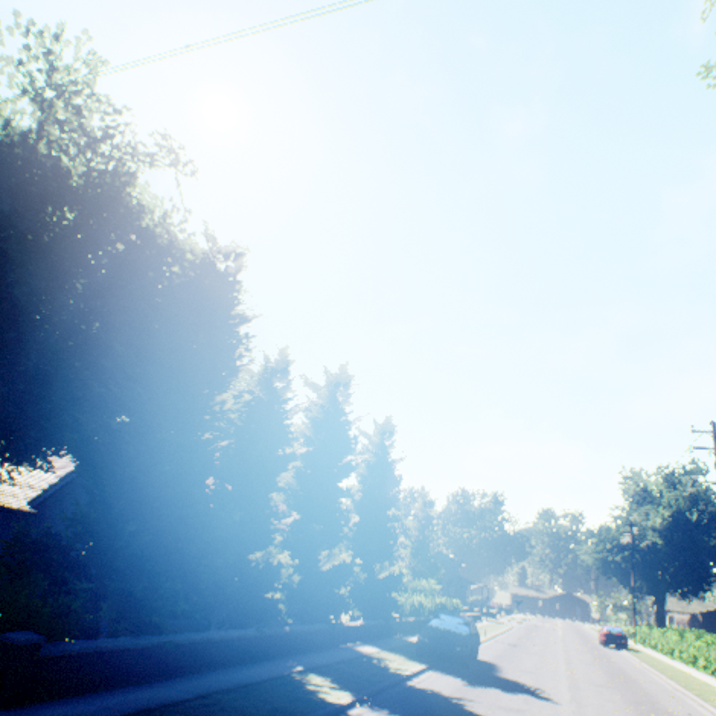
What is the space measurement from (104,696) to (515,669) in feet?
51.4

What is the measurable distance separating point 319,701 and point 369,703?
112 cm

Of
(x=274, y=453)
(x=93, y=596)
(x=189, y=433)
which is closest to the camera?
(x=93, y=596)

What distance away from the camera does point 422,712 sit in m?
9.70

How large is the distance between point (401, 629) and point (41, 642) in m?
20.0

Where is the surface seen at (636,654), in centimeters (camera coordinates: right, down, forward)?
(1992, 2134, 3197)

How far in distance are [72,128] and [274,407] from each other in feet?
29.3

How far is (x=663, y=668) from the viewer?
25.0 meters

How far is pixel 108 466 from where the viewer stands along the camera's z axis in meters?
10.1

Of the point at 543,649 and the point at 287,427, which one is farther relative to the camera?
the point at 543,649

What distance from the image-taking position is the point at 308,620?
1575 centimetres

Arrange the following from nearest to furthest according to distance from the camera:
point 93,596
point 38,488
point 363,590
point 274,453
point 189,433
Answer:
point 93,596 < point 189,433 < point 274,453 < point 363,590 < point 38,488

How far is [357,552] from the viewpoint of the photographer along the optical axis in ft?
75.0

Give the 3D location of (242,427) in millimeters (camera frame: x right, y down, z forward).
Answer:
(-3556, 2287, 15324)

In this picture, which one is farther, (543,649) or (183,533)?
(543,649)

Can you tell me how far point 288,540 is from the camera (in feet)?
55.7

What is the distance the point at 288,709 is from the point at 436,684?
20.7 feet

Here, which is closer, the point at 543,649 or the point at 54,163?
the point at 54,163

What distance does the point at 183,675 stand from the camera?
975 cm

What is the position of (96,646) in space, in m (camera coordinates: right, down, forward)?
(-4.46, 5.00, 8.17)

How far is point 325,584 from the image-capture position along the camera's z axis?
17278mm

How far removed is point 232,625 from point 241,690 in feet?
12.5

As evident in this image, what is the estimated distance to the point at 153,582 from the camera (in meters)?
9.65
